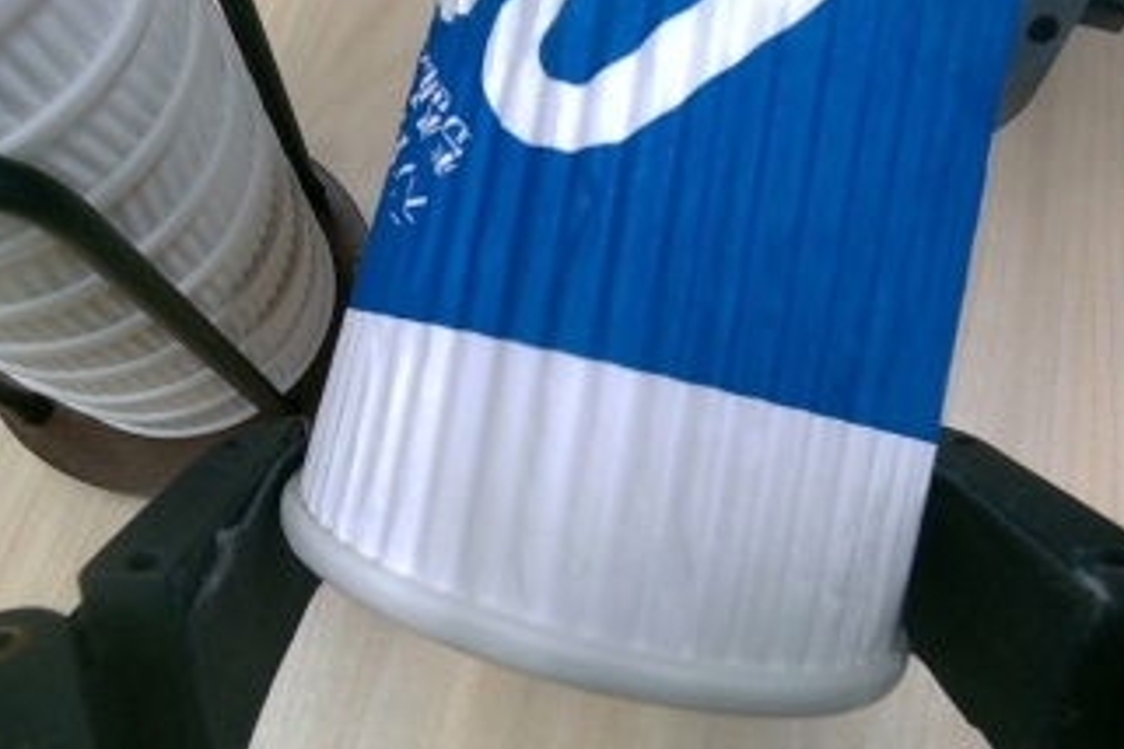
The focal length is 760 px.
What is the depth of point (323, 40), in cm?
24.6
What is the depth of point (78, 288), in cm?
11.9
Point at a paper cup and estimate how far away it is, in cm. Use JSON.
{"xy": [611, 488], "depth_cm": 5.5}
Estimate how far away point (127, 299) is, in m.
0.13
